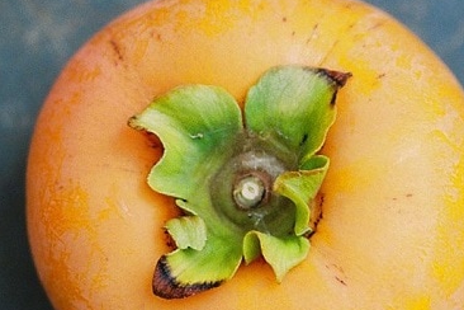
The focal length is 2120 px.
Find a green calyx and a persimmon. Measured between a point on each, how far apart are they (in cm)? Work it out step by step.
Green calyx: at (238, 175), depth: about 32.8 cm
Persimmon: at (264, 207), depth: about 32.9 cm
Gap in the image plane: about 0.6 cm
Depth gap = 32.9 - 32.8 = 0.1 cm
Straight-line distance = sqrt(gap in the image plane^2 + depth gap^2) = sqrt(0.6^2 + 0.1^2) = 0.6 cm
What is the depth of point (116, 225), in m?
0.327
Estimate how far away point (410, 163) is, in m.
0.328
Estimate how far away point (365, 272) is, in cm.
32.5
